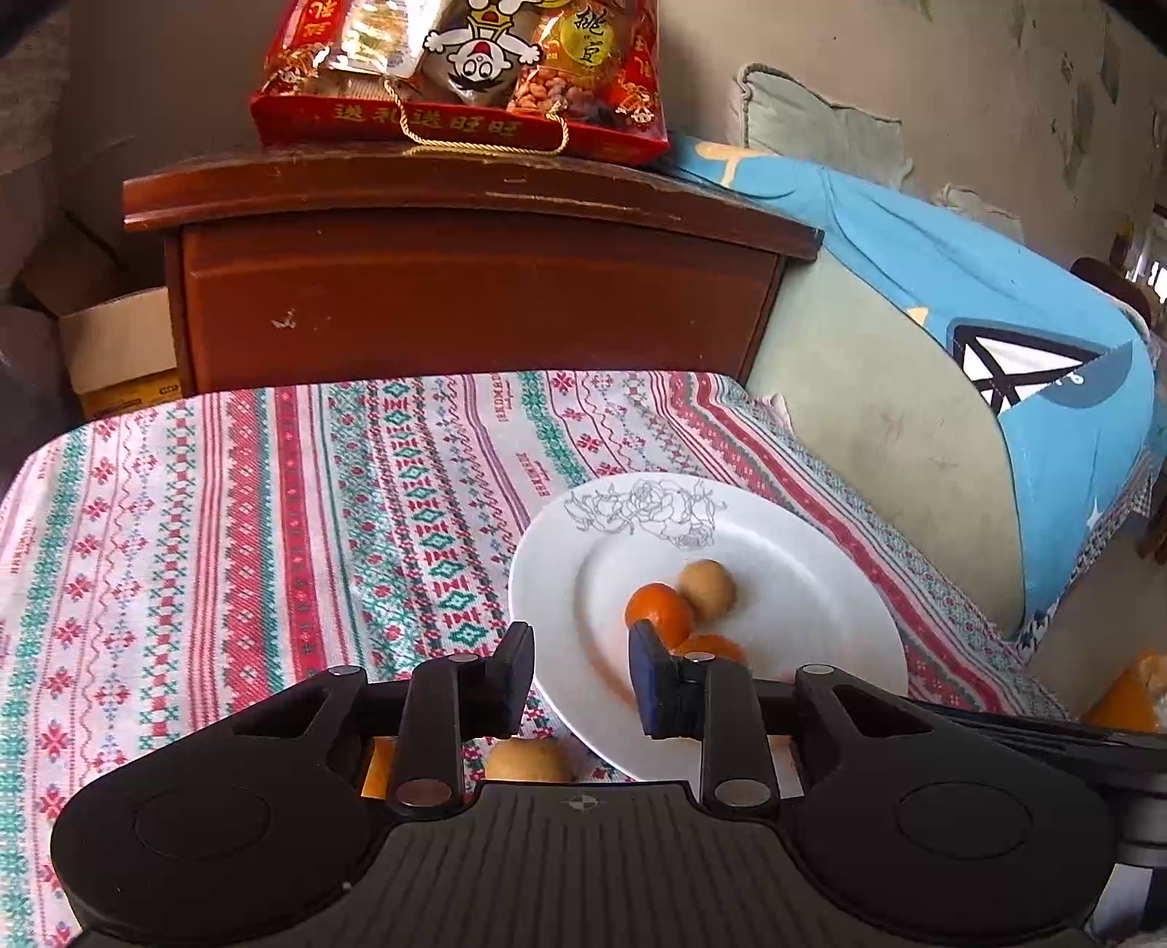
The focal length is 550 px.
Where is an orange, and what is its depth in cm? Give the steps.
Pixel: (658, 604)
Endpoints: (631, 597), (692, 629)
Apparent size = √((692 − 631)² + (629 − 597)²) = 69 px
Actual size ≈ 3.1 cm
Distance from the camera = focal length × actual size / apparent size = 550 × 3.1 / 69 = 24.7 cm
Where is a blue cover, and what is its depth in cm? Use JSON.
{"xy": [998, 274], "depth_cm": 26.9}
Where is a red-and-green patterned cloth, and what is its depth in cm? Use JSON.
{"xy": [200, 554], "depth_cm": 22.5}
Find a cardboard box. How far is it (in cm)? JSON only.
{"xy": [131, 367], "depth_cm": 33.2}
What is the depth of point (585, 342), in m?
0.391
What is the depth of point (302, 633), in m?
0.208
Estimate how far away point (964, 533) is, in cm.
32.7
